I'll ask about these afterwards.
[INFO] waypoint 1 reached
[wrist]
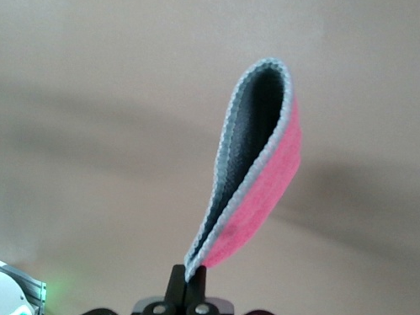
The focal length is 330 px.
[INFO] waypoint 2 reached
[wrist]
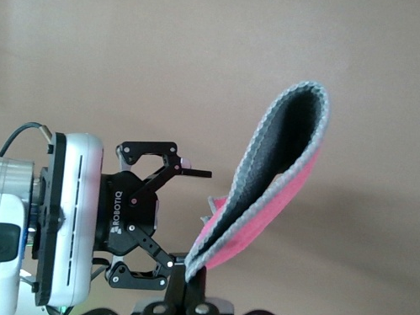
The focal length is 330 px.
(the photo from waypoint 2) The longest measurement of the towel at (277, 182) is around nine centimetres.
